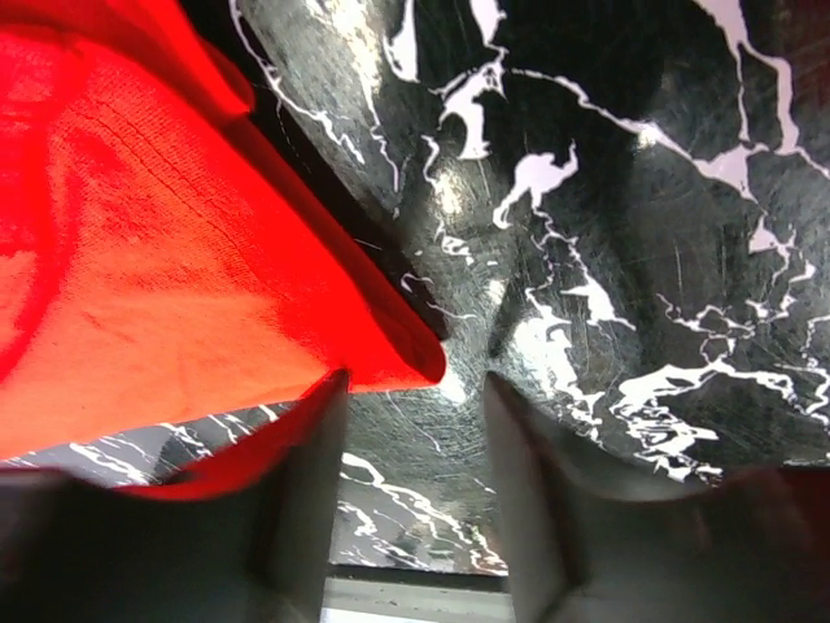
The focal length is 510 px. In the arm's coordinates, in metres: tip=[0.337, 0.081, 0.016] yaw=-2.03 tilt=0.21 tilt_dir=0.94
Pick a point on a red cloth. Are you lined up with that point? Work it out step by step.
Red cloth: at (179, 282)
Where the gripper would land: (414, 383)
Offset right in the image ≈ -0.059 m
Offset up in the image ≈ 0.036 m
Image right, in the arm's axes = (cos(yaw), sin(yaw)) = (cos(-2.03), sin(-2.03)) = (-0.443, -0.896)
Image up, in the arm's axes = (-sin(yaw), cos(yaw)) = (0.896, -0.443)
Move = offset right × image right + offset up × image up = -0.059 × (-0.443, -0.896) + 0.036 × (0.896, -0.443) = (0.058, 0.037) m
Target = tip + move = (0.337, 0.081) + (0.058, 0.037) = (0.395, 0.118) m
Length of the move = √(0.058² + 0.037²) = 0.069 m
Lined up (within 0.02 m)? 0.069 ≥ 0.02, so no
